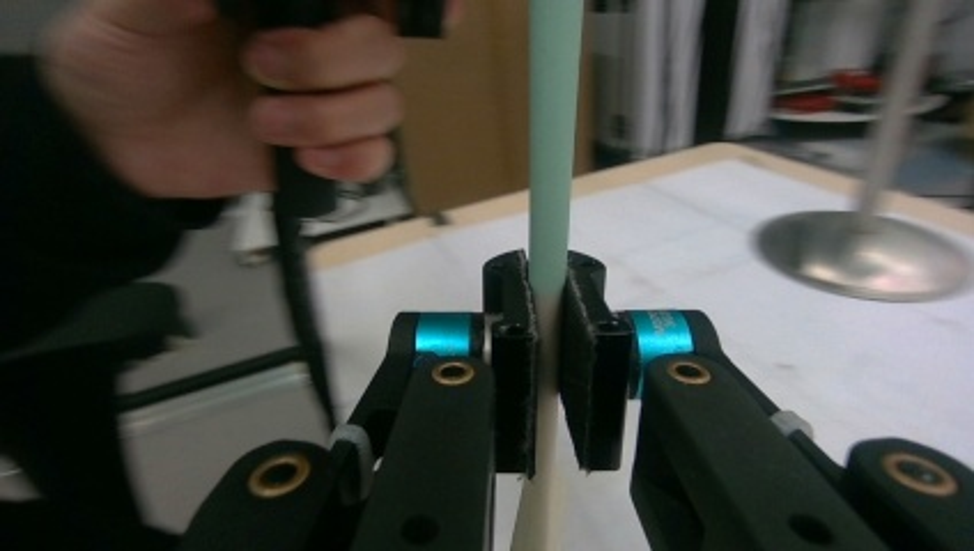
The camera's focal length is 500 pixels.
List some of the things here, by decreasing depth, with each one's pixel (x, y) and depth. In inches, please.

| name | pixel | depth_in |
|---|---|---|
| brown cardboard panel | [465, 132] | 73.1 |
| round metal stand base | [890, 260] | 14.8 |
| black chair | [60, 405] | 13.7 |

